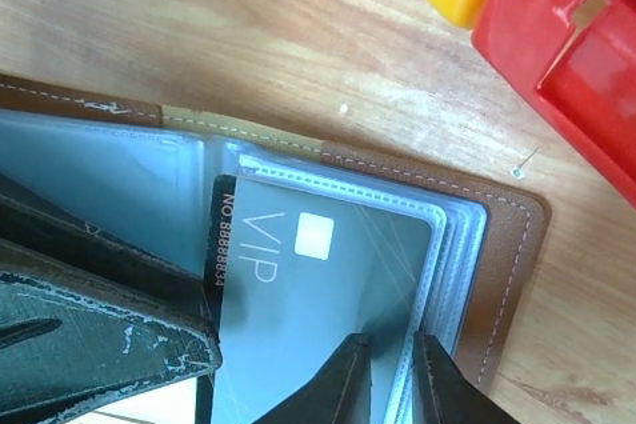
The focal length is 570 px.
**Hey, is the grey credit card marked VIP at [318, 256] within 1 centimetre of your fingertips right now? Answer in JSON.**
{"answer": false}

